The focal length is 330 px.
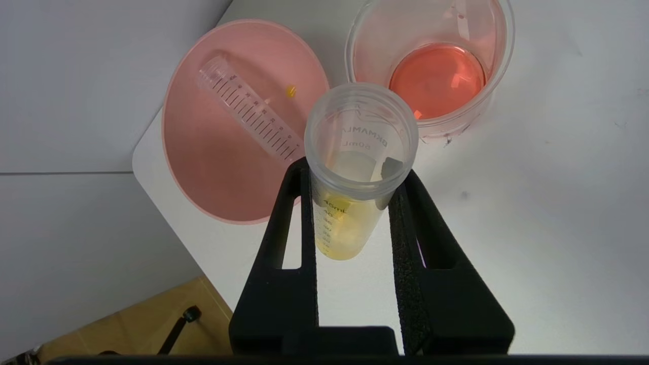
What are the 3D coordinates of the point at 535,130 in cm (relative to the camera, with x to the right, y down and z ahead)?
(15.4, -3.6, 23.3)

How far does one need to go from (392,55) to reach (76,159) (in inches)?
13.02

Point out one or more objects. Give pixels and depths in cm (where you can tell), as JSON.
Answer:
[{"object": "pink bowl", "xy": [203, 167], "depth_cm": 28.5}, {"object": "emptied tube", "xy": [250, 114], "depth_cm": 26.3}, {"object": "beaker", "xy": [431, 76]}]

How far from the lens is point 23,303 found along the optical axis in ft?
1.481

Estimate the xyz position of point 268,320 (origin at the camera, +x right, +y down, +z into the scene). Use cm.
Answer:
(-1.1, 3.0, 6.8)

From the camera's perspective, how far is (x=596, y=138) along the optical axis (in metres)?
0.220

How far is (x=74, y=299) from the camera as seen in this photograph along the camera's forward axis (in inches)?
21.30

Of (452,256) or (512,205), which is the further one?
(512,205)

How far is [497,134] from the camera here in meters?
0.243

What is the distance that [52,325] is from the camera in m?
0.551

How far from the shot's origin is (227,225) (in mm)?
339

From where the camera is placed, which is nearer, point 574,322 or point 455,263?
point 455,263

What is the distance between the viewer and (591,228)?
0.732 feet

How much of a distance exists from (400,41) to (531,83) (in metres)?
0.100

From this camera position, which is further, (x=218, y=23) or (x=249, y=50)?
(x=218, y=23)

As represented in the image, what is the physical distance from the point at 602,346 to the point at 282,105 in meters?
0.304

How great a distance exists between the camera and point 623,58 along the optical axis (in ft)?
0.699

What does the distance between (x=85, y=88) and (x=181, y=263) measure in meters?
0.566
